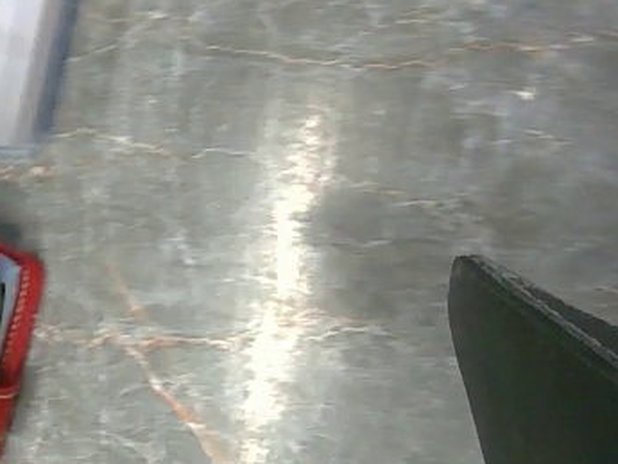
Operator: Along the viewing direction, how far away is pixel (472, 301), in inches? Number only.
Robot: 5.6
Operator: Along the viewing direction, how far away is pixel (4, 443), in inches? Number only.
Robot: 10.4
Operator: Along the viewing direction, how far away is pixel (188, 309), in inches? Number only.
Robot: 9.2
Operator: Along the viewing direction, how far away is pixel (314, 24), in inches? Number only.
Robot: 8.4
